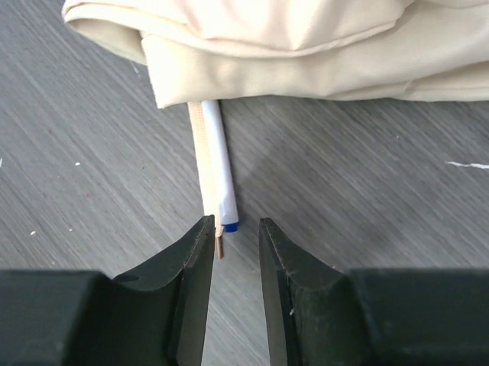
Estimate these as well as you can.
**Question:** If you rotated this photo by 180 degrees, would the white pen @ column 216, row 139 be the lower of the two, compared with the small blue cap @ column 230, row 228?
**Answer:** yes

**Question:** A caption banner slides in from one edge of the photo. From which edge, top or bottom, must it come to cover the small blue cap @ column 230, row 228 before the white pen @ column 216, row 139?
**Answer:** bottom

